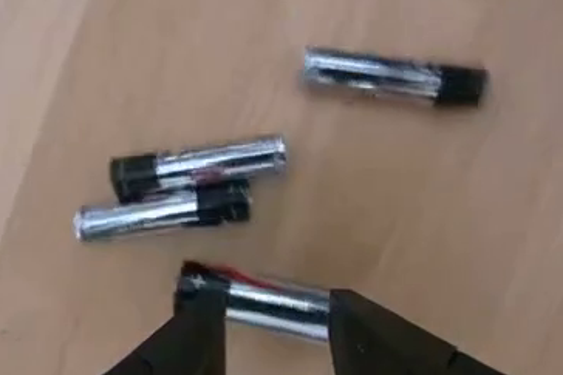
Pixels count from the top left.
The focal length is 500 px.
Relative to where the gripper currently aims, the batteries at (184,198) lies two centimetres left and two centimetres up.
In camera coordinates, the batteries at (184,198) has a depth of twelve centimetres.
